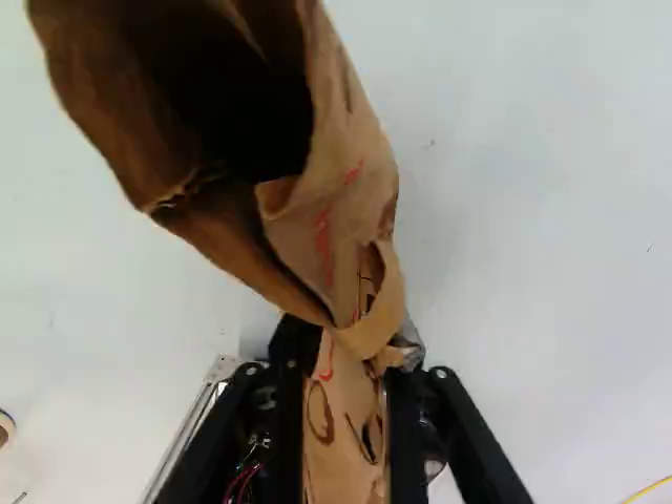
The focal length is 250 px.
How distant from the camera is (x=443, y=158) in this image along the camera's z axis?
36.3 cm

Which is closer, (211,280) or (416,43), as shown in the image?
(416,43)

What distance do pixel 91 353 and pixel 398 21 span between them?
2.875 feet

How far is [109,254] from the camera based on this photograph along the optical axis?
0.447 metres

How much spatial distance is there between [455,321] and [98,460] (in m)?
1.301

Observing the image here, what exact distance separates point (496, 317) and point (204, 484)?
542 mm

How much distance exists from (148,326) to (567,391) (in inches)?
38.91

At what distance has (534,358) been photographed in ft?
1.806

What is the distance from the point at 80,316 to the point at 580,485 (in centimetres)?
158.3

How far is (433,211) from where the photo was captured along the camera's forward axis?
1.315 ft

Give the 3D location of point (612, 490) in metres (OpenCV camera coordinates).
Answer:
(0.947, 0.803, 0.813)

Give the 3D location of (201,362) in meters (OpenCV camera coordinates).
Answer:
(-0.335, 0.231, 0.579)

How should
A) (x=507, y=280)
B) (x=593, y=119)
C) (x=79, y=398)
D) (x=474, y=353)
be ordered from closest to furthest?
(x=593, y=119) → (x=507, y=280) → (x=474, y=353) → (x=79, y=398)

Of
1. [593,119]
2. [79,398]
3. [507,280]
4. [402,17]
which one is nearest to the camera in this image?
[402,17]

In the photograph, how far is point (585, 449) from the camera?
729 mm

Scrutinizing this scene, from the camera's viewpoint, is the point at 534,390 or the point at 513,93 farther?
the point at 534,390

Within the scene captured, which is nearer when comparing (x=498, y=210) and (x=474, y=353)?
(x=498, y=210)

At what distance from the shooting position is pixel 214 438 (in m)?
0.106

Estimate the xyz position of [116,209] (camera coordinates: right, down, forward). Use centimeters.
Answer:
(-37.8, -8.9, 40.7)

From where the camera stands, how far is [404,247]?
431 millimetres

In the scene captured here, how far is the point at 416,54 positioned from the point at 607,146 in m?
0.309

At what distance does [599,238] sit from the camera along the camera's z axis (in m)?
0.416

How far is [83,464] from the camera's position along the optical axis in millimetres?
877
